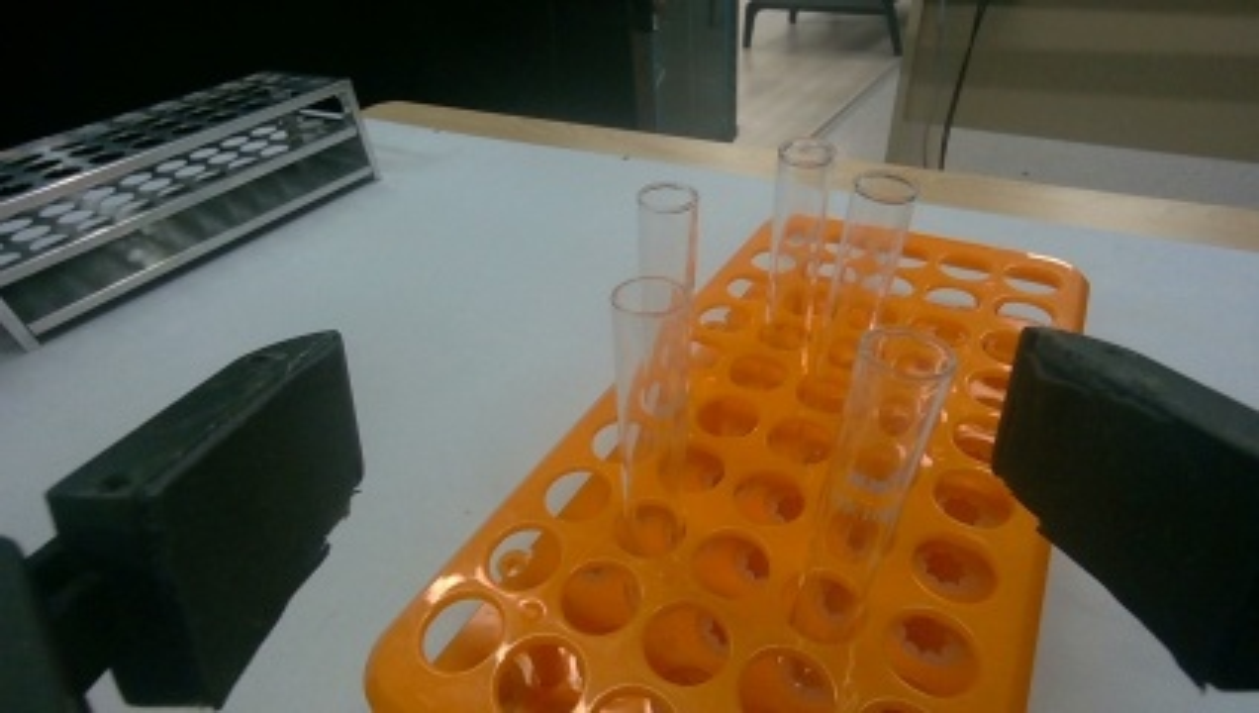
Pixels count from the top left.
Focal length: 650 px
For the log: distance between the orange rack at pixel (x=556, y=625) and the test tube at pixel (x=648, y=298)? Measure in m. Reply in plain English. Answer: The vector from the orange rack at pixel (x=556, y=625) to the test tube at pixel (x=648, y=298) has a length of 0.075 m.
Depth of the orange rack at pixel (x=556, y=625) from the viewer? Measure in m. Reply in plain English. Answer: Judging by eye, the orange rack at pixel (x=556, y=625) is 0.143 m from the camera.
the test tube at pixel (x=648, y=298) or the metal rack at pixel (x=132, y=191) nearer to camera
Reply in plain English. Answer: Weighing the test tube at pixel (x=648, y=298) against the metal rack at pixel (x=132, y=191) for camera distance, the nearer is the test tube.
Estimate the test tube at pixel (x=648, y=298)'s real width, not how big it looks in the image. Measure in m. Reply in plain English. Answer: The physical width of the test tube at pixel (x=648, y=298) comes out to 0.014 m.
